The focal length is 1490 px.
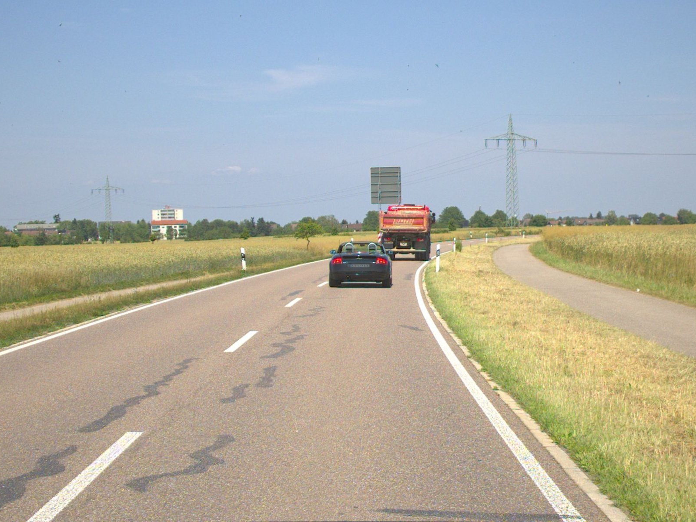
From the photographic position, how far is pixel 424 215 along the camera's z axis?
256 feet

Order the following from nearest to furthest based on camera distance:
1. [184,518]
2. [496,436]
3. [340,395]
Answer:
[184,518]
[496,436]
[340,395]

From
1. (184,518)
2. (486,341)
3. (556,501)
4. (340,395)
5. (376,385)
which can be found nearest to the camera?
(184,518)

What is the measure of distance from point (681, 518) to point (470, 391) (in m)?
7.15

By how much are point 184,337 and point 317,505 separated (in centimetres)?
1324

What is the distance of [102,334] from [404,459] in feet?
41.8

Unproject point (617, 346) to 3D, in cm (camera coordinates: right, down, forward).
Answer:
(379, 120, 2100)

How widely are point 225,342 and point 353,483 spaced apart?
11699 mm

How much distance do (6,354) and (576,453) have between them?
973 cm

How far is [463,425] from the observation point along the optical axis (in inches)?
475

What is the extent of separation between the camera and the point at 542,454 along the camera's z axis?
34.7ft

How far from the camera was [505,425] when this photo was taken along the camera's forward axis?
12181mm

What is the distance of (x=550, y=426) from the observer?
1184 cm

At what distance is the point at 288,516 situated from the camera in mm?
8138

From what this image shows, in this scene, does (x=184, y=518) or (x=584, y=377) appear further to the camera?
(x=584, y=377)

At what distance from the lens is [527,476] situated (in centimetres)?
961

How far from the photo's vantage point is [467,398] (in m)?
14.1

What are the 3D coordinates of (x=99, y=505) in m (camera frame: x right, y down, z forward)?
(-1.39, 1.36, 8.37)

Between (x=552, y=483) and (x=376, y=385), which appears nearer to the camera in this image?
(x=552, y=483)

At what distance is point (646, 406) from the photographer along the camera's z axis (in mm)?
13442

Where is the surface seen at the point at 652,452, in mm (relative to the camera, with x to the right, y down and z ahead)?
(2079, 1297, 10172)

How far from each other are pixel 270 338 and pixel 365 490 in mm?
12700

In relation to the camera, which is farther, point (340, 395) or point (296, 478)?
point (340, 395)
